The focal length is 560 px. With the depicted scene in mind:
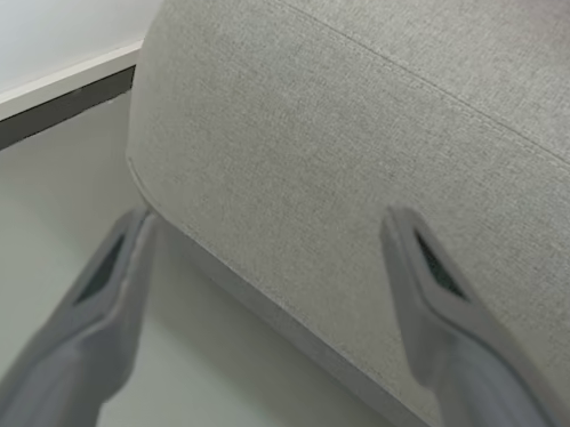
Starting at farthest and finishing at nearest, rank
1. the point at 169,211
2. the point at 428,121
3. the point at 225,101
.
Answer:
the point at 169,211 > the point at 225,101 > the point at 428,121

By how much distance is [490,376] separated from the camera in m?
0.075

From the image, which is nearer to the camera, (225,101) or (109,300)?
(109,300)

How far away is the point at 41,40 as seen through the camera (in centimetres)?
59.3

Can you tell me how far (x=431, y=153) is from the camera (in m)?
0.334

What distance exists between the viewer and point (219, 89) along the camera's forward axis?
38.7 cm

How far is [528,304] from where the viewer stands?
33.3 centimetres

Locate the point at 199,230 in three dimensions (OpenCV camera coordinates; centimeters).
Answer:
(-7.3, 1.4, 47.1)

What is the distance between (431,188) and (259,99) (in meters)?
0.126

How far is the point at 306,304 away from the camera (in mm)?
437

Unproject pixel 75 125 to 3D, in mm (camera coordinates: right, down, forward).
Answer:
(-271, -115, 699)

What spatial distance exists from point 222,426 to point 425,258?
0.442 m

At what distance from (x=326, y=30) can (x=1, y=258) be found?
397 millimetres

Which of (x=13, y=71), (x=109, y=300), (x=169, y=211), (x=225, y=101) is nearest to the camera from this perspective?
(x=109, y=300)

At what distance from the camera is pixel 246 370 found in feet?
1.755

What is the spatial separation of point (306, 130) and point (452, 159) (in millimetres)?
93

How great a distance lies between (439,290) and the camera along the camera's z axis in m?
0.089

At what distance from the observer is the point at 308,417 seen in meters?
0.521

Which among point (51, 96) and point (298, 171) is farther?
point (51, 96)

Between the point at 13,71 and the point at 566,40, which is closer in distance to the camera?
the point at 566,40

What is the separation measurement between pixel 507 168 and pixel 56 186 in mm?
490

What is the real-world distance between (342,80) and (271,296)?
0.194m

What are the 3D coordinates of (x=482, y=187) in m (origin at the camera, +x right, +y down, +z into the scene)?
(0.114, -0.015, 0.327)
